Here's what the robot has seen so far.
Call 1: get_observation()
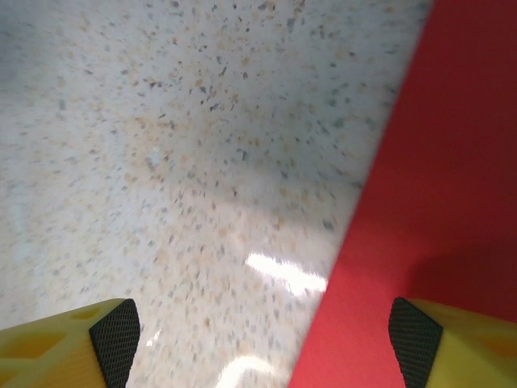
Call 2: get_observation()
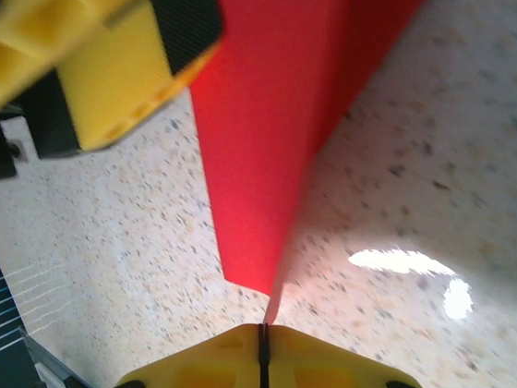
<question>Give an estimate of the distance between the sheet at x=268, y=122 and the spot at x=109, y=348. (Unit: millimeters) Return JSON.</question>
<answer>{"value_mm": 288}</answer>
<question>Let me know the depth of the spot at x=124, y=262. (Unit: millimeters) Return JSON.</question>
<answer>{"value_mm": 236}</answer>
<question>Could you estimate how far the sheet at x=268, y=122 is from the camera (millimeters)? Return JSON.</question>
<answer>{"value_mm": 117}</answer>
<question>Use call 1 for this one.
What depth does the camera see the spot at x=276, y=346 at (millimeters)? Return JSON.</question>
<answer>{"value_mm": 134}</answer>
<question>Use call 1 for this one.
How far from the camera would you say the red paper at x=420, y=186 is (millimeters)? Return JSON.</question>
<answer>{"value_mm": 96}</answer>
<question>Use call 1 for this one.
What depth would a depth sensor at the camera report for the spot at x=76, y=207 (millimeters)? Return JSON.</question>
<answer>{"value_mm": 173}</answer>
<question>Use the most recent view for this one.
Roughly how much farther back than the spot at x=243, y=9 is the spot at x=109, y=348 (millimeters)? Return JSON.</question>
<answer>{"value_mm": 207}</answer>
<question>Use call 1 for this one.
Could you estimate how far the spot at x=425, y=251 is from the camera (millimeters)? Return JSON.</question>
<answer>{"value_mm": 100}</answer>
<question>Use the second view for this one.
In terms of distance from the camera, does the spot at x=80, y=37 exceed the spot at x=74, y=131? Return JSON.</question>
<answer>{"value": false}</answer>
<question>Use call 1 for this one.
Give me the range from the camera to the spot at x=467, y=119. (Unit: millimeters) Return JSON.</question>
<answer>{"value_mm": 87}</answer>
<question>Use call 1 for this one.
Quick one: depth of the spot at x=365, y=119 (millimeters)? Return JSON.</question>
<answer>{"value_mm": 99}</answer>
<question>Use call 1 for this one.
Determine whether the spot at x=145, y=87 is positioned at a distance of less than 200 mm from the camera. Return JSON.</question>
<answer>{"value": true}</answer>
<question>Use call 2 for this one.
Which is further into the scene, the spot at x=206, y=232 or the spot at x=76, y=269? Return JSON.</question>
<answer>{"value": "spot at x=76, y=269"}</answer>
